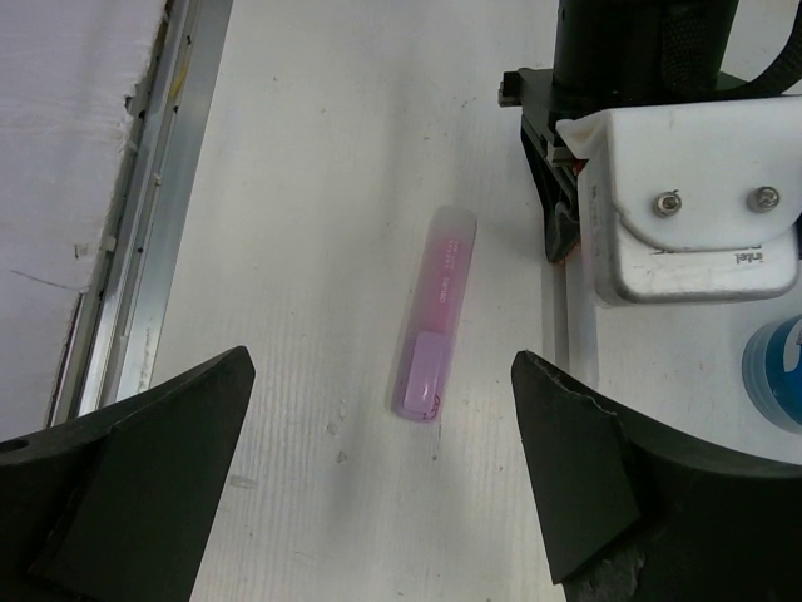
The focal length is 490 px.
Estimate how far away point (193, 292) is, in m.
0.272
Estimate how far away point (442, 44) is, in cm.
31.2
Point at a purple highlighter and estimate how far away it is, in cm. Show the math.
Position in the image: (430, 337)
Edge pixels: (413, 420), (456, 207)
Size in the image = sqrt((456 - 413)^2 + (420 - 207)^2) = 217 px
Physical size: about 12.3 cm
Depth = focal length * physical size / size in the image = 490 * 12.3 / 217 = 27.8 cm
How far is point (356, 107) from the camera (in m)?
0.300
